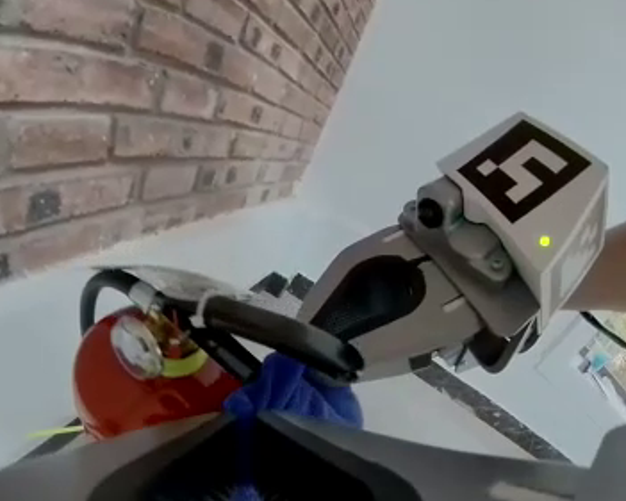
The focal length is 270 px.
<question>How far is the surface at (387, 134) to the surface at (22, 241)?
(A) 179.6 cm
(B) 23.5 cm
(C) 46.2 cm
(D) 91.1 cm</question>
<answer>D</answer>
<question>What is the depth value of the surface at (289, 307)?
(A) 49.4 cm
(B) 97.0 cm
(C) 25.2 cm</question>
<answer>B</answer>
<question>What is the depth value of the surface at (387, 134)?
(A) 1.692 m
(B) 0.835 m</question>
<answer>B</answer>
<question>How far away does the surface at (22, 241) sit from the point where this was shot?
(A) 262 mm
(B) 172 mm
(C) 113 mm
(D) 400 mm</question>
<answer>B</answer>
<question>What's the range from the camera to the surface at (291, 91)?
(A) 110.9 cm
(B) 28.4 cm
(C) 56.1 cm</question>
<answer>C</answer>
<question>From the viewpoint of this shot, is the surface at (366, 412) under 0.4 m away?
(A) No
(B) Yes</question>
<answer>A</answer>
